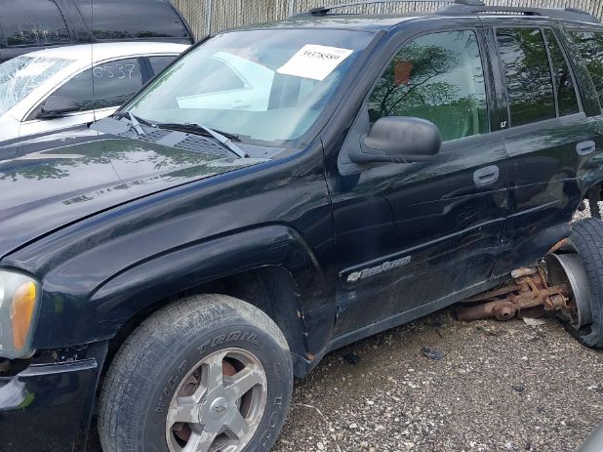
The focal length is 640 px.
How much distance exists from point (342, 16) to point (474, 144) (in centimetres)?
103

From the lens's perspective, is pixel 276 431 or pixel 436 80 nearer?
pixel 276 431

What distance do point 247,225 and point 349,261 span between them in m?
0.59

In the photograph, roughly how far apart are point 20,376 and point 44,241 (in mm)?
435

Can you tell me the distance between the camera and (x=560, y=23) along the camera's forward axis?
4056 mm

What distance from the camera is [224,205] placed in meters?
2.37

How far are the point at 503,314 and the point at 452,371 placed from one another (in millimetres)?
663

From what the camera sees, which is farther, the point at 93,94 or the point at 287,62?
the point at 93,94

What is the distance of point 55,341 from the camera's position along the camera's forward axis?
2.00m

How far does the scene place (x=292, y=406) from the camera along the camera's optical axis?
3.14 m

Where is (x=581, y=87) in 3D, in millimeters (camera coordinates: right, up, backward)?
(1691, 840, -4016)

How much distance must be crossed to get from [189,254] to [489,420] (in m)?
1.78

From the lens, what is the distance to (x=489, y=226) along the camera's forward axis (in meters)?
3.43

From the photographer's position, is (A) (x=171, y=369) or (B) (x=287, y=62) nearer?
(A) (x=171, y=369)

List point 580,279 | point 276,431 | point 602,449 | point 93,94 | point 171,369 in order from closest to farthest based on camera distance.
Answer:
point 602,449 < point 171,369 < point 276,431 < point 580,279 < point 93,94

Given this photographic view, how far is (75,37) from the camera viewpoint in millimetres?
7847

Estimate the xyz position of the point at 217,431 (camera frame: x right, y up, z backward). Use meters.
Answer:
(-0.32, -0.79, -2.44)

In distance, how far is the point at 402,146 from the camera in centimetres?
266

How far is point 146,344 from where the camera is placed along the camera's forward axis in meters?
2.20

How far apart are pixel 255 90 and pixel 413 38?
80cm

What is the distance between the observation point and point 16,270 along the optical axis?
1.99 meters

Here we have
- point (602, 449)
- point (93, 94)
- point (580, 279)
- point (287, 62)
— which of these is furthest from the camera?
point (93, 94)

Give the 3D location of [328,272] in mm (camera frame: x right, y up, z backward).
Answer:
(111, -197, -2713)
